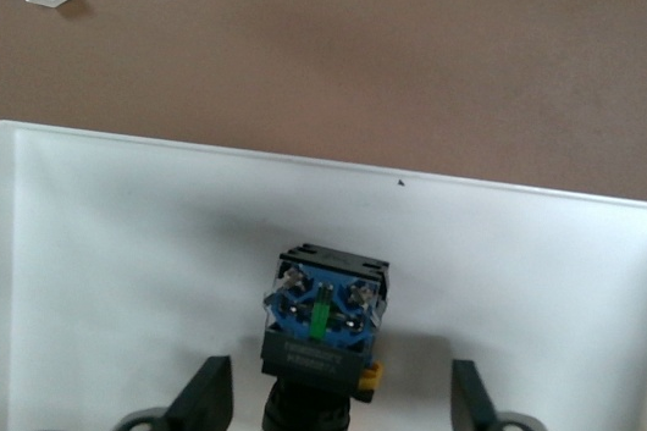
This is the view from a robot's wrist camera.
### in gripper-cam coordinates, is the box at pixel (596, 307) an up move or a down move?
Up

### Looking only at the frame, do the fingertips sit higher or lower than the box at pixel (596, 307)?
Lower

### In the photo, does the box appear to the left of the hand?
No

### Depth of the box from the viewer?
16.7 centimetres

